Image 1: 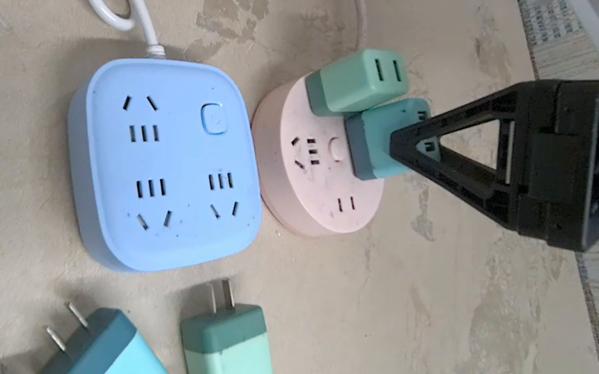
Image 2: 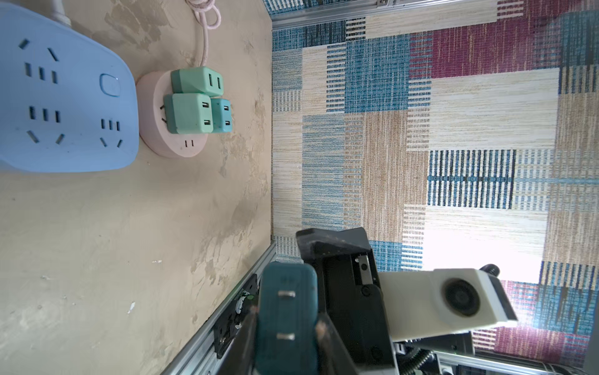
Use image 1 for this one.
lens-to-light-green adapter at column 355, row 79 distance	28.0 cm
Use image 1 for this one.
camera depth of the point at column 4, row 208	18.8 cm
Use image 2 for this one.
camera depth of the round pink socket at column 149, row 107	22.6 cm
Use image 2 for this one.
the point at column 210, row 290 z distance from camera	38.5 cm
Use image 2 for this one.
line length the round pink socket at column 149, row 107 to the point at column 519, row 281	98.1 cm
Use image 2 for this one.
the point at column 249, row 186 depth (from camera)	55.0 cm
